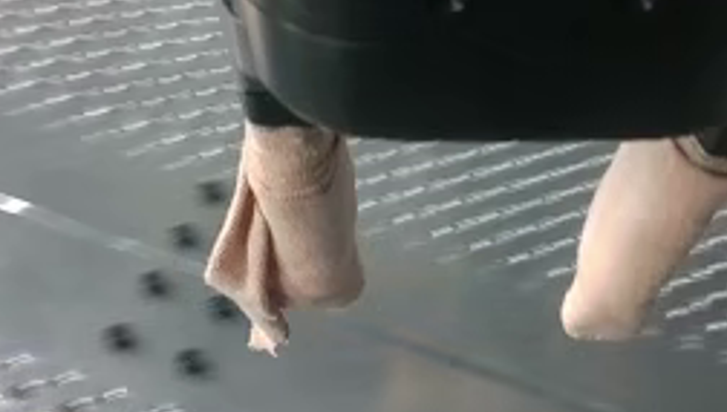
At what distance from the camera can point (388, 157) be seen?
462 mm

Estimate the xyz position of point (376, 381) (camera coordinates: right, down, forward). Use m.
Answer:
(0.006, 0.074, 0.369)

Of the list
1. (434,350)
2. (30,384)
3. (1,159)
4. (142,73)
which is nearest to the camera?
(30,384)

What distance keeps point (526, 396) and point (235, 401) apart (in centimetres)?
12.3

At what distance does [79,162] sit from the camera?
16.86 inches

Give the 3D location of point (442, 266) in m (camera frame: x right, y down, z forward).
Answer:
(0.038, 0.029, 0.416)

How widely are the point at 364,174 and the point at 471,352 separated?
11.5 centimetres

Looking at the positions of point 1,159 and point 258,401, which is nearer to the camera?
point 258,401

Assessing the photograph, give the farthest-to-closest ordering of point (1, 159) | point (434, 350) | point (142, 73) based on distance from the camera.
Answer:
point (142, 73)
point (1, 159)
point (434, 350)

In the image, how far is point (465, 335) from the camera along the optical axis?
0.392 meters

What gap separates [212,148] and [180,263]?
7.5 cm

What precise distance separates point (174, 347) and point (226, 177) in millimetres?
100

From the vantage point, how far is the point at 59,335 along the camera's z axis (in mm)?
365

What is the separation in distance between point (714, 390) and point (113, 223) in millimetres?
283

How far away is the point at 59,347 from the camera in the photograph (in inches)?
14.24

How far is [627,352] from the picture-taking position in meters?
0.397

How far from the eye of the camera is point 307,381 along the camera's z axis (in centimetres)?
36.5

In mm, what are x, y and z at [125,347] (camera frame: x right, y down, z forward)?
(-97, 58, 365)

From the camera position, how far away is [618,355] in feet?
1.294

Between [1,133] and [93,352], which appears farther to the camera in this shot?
[1,133]

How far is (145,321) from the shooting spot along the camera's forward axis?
37.4 cm

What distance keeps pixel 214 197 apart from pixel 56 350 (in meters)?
0.103
